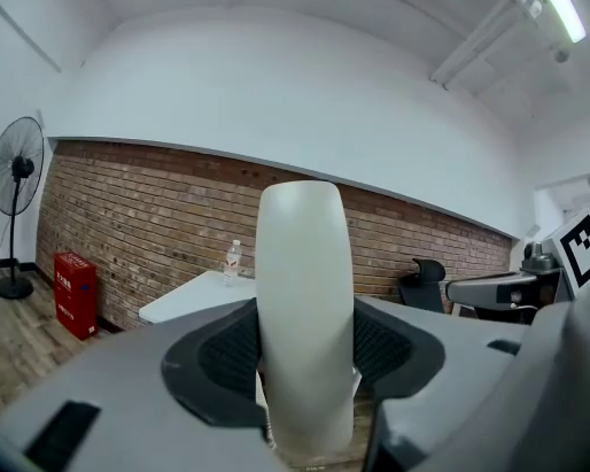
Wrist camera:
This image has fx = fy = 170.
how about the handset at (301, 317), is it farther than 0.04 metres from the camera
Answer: yes
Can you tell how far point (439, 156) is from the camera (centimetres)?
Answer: 102.4 centimetres
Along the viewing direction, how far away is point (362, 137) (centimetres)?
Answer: 93.9 centimetres
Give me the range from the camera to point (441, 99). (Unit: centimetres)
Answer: 103.2 centimetres
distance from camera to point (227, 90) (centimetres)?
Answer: 83.6 centimetres
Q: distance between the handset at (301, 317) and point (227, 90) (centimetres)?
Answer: 129.2 centimetres
